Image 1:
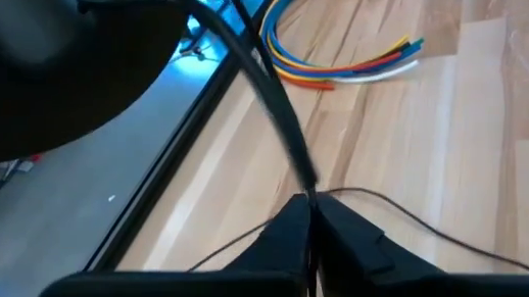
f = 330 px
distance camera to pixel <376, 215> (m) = 0.24
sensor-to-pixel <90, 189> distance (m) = 2.02
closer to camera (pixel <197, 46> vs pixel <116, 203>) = pixel <116, 203>
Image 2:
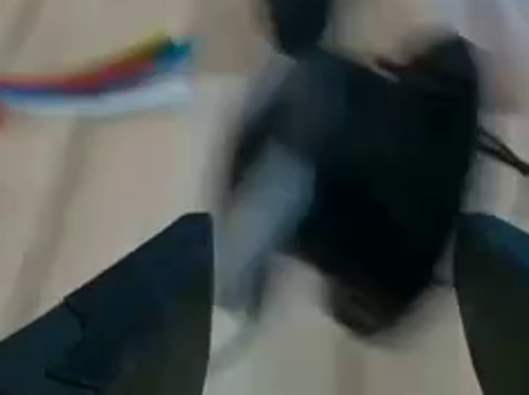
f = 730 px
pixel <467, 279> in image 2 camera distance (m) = 0.10
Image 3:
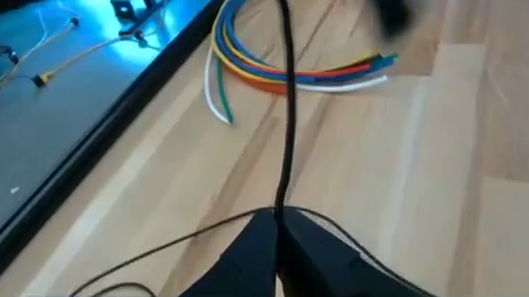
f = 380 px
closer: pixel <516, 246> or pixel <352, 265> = pixel <352, 265>
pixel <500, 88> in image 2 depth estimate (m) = 0.35
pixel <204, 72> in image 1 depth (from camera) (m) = 2.41
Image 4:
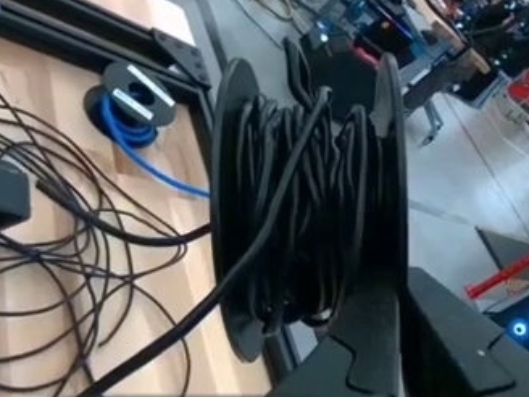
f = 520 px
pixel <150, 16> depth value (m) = 0.62
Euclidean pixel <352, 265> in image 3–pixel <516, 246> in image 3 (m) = 0.20
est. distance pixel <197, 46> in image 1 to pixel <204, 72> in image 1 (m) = 0.50
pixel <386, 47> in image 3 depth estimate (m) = 0.39
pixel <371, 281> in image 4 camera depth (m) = 0.09
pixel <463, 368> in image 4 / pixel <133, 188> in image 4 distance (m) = 0.40
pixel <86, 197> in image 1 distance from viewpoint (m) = 1.98
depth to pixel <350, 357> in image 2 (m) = 0.26
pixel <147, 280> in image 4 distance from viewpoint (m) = 0.40
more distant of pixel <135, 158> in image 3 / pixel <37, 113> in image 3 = pixel <37, 113> in image 3
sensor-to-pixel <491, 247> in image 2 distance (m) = 0.09
